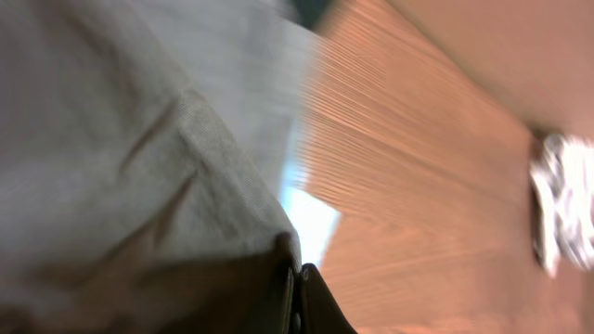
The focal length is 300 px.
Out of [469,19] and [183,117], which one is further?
[469,19]

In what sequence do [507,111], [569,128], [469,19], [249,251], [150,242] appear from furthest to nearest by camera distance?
1. [569,128]
2. [507,111]
3. [469,19]
4. [249,251]
5. [150,242]

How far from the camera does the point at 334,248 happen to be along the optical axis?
0.304 meters

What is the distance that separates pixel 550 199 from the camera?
2.038 feet

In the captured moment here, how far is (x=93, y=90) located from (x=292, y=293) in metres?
0.211

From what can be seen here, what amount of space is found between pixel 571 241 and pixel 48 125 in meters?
0.863

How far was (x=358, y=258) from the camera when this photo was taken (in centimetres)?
32.5

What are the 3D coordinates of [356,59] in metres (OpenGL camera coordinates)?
(0.063, 0.116, -0.322)

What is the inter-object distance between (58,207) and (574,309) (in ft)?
3.905

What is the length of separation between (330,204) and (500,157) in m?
0.416

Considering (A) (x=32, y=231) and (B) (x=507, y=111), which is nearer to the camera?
(A) (x=32, y=231)

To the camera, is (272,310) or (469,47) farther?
(469,47)

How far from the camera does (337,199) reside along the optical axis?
306 mm

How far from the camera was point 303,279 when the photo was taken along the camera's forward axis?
77mm

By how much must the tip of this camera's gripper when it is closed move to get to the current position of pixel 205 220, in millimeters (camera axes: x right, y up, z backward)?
(-72, -8, -141)

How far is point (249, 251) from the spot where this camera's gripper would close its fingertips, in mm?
159

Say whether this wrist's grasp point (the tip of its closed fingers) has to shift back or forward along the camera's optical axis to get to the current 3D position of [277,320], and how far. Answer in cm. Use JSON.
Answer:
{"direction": "back", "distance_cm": 3.6}

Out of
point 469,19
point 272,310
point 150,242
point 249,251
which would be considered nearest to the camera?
point 272,310

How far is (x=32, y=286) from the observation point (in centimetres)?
19.1

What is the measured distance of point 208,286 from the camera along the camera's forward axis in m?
0.233

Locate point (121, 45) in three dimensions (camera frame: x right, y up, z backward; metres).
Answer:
(-0.126, 0.087, -0.213)

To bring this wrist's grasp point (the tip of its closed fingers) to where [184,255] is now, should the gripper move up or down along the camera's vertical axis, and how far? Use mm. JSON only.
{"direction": "down", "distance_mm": 33}

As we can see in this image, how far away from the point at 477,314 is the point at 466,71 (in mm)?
394

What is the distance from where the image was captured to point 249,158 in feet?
0.858

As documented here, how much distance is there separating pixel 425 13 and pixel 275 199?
29.7cm

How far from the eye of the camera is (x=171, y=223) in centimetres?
22.7

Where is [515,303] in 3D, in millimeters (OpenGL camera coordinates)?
(429, -268, -588)
